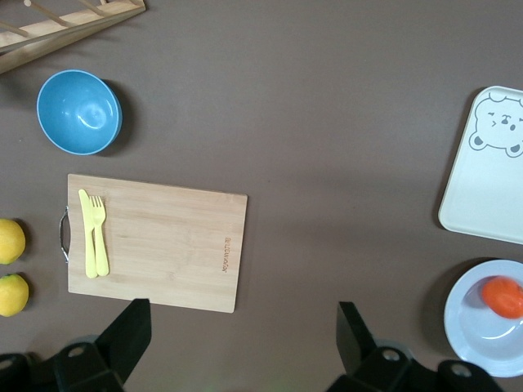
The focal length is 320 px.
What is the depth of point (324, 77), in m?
0.550
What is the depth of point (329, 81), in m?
0.551
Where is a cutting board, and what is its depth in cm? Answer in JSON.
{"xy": [173, 238], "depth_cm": 59.5}
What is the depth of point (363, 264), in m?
0.617
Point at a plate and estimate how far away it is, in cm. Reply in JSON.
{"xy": [485, 339], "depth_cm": 63.8}
